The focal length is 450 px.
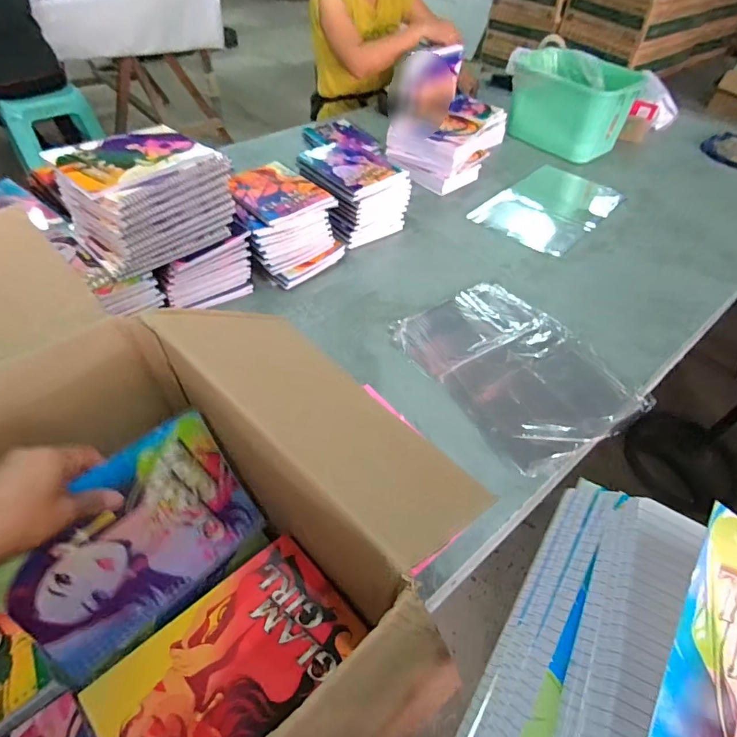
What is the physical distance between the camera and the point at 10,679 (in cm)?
37.1

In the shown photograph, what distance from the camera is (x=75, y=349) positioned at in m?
0.42

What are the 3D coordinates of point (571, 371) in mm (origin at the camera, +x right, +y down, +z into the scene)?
(355, 6, 770)

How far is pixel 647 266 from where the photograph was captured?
95.9 centimetres

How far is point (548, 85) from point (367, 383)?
1.07 meters

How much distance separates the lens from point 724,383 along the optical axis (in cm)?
146.2

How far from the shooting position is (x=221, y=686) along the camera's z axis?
14.41 inches

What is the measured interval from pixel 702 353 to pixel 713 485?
1.665 feet

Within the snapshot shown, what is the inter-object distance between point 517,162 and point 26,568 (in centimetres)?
140.1

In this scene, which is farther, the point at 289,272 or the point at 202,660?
the point at 289,272

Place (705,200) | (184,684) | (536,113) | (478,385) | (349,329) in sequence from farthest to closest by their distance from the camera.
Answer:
(536,113)
(705,200)
(349,329)
(478,385)
(184,684)

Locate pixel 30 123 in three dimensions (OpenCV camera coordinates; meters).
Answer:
(-1.486, -1.075, 2.208)

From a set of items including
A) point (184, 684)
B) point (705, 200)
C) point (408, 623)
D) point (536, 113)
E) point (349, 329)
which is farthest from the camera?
point (536, 113)

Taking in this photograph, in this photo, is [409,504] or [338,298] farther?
[338,298]

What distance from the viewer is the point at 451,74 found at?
1.42 metres

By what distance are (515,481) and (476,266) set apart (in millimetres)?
502

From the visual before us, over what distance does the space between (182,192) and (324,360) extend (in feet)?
1.43

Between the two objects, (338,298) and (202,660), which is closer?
(202,660)

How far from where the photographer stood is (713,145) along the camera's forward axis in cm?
137.8

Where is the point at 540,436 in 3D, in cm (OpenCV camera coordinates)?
(26.3, 10.5, 67.0)

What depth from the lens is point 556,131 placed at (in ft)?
4.25

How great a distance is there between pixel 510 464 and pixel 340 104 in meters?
1.50

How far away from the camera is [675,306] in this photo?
0.88 m
